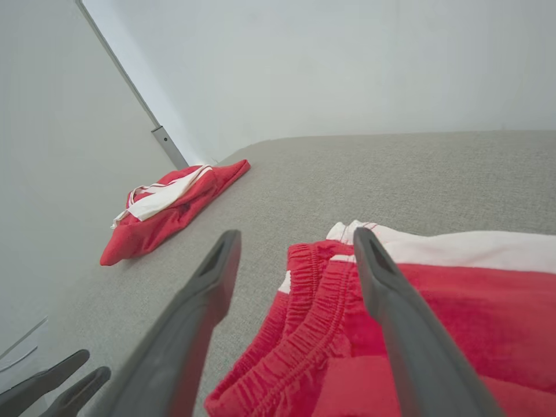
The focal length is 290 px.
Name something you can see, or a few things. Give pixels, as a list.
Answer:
- garment (487, 313)

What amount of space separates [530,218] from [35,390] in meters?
0.368

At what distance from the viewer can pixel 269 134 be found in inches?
33.41

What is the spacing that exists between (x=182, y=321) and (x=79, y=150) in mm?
1120

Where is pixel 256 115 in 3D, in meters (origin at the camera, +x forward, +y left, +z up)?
(0.839, 0.057, 0.263)

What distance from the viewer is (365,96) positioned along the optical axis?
0.578m

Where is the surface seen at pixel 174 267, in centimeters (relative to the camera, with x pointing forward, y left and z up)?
(30.8, 10.9, -6.3)

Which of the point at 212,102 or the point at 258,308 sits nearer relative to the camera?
the point at 258,308

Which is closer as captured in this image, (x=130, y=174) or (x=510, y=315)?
(x=510, y=315)

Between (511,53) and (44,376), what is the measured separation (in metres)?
0.640

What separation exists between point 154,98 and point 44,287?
2.514ft

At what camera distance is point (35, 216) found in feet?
2.994

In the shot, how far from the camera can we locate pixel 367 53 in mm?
531

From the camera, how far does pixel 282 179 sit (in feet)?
1.214

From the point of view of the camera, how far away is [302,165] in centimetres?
38.1

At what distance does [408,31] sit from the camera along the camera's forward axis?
1.523 ft

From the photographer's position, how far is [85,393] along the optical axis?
0.217 m
